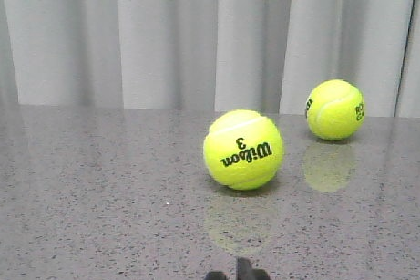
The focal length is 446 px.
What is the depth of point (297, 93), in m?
0.65
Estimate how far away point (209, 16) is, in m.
0.62
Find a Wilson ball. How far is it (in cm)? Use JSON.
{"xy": [244, 148], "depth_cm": 37.1}
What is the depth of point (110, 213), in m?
0.37
